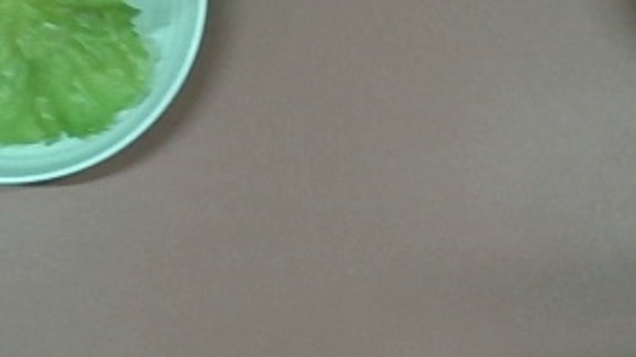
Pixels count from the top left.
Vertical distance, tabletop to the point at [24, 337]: 0 inches
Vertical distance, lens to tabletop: 18 inches
